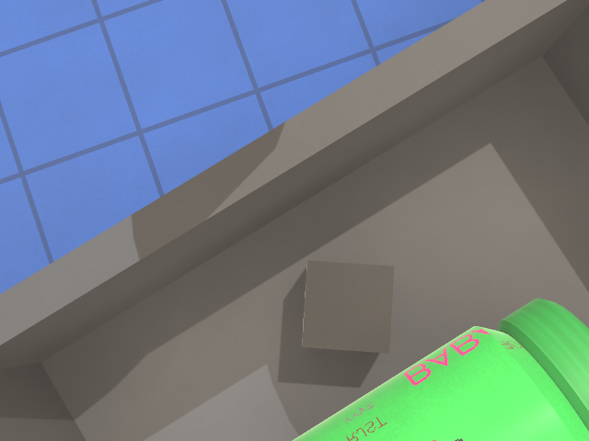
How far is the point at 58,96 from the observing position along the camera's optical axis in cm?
28.3

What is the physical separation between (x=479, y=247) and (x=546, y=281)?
23mm

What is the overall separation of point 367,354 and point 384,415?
1.94 inches

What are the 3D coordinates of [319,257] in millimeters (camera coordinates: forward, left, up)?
(274, -8, -11)

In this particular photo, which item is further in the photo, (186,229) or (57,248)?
(57,248)

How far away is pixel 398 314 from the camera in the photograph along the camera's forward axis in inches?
10.71

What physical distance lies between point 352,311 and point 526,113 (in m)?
0.086

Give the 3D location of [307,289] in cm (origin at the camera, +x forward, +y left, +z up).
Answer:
(24.9, -0.4, -1.9)

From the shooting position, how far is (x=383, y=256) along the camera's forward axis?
0.274 m

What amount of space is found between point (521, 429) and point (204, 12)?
0.526ft

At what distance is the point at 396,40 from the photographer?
0.285m

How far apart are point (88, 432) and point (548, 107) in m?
0.171

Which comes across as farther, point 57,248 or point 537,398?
point 57,248

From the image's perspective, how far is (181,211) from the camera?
203mm

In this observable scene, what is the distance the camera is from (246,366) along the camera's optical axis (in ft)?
0.887

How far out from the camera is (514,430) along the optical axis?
0.685 feet

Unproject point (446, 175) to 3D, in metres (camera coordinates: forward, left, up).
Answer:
(0.277, -0.047, 0.014)

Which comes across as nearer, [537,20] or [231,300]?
[537,20]

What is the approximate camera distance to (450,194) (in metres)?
0.276

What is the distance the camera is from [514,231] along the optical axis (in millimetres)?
275

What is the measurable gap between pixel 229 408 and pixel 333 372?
3.3cm
